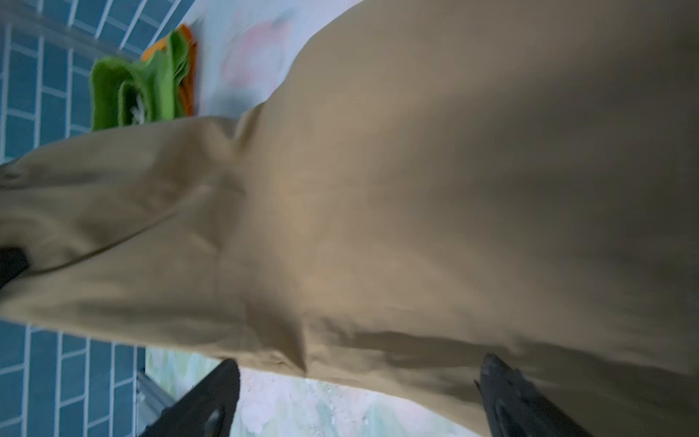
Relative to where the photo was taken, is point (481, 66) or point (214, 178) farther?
point (214, 178)

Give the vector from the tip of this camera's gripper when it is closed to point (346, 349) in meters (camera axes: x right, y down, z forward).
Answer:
(-0.007, 0.047, 0.113)

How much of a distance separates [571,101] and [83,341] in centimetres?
87.9

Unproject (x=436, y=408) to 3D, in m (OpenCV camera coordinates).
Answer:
(0.054, 0.113, 0.163)

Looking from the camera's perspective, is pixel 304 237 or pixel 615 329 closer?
pixel 615 329

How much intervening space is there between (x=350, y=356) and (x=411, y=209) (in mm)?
123

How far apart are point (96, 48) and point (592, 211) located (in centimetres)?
95.2

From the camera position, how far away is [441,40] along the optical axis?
0.570 feet

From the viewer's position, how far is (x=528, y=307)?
0.485 feet

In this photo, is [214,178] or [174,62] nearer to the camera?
[214,178]

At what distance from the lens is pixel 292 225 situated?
0.770 ft

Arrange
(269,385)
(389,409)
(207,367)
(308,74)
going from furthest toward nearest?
(207,367)
(269,385)
(308,74)
(389,409)

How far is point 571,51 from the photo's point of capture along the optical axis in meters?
0.140

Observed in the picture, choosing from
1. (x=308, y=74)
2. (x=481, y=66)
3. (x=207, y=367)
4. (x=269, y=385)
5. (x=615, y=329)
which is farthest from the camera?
(x=207, y=367)

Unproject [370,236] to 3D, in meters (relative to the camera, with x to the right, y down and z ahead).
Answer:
(0.012, 0.008, 0.196)

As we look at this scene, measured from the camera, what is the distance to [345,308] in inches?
8.48

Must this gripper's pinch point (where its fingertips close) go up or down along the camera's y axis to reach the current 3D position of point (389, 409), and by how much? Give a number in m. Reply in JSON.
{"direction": "down", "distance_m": 0.085}

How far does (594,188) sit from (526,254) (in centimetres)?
4.7

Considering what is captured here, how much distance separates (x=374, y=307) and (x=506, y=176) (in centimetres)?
12.9

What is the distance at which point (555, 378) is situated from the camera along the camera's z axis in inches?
5.28

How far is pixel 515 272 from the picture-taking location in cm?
15.2

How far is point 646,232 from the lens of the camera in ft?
0.398

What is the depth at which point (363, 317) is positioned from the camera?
205 mm

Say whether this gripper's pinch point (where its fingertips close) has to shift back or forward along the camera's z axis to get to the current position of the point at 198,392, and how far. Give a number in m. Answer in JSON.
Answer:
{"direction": "back", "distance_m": 0.020}

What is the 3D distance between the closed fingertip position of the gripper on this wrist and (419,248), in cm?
10.2

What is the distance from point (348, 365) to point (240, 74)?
38.8 centimetres

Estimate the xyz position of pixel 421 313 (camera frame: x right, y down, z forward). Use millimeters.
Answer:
(48, 59, 179)
